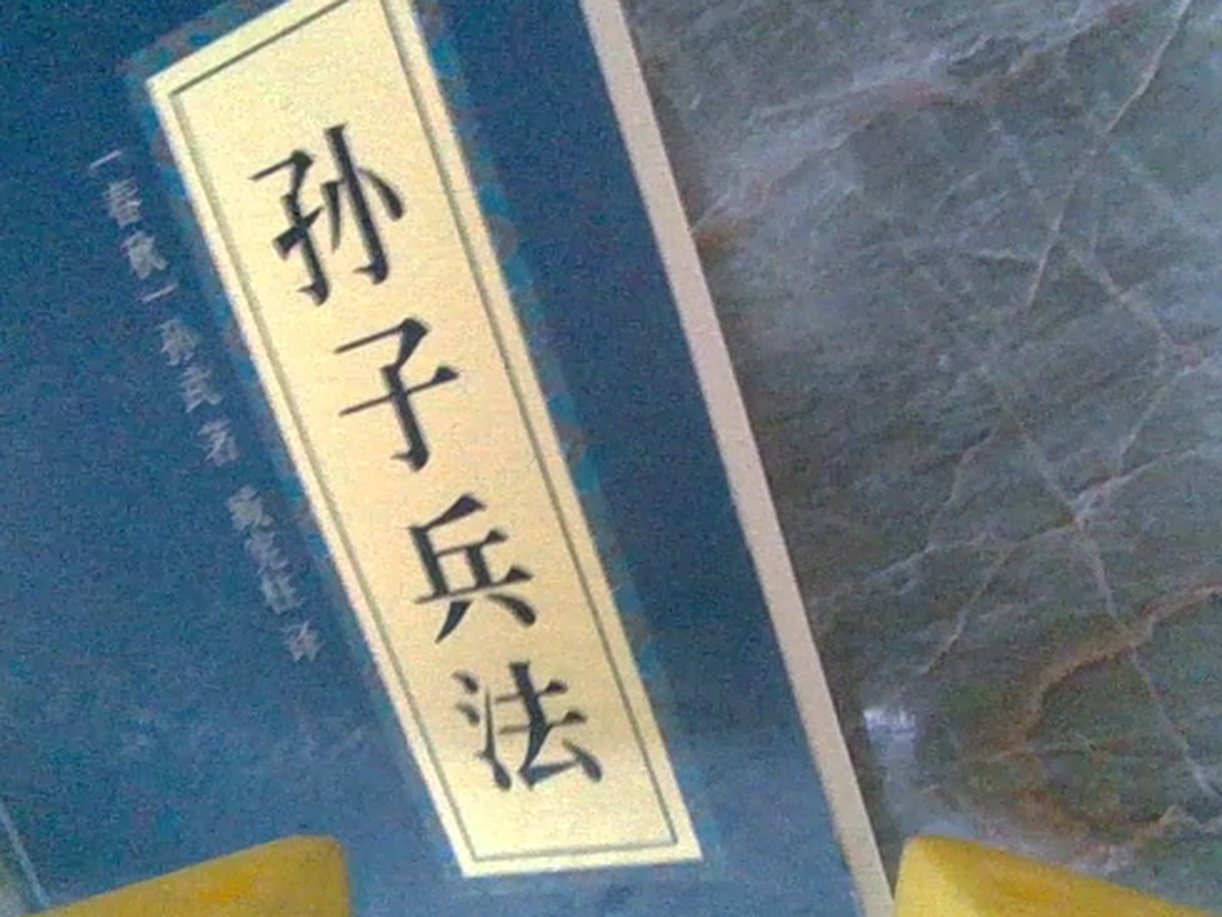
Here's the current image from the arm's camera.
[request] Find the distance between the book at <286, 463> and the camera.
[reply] 12 cm
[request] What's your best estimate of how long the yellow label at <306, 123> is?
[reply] 10 cm
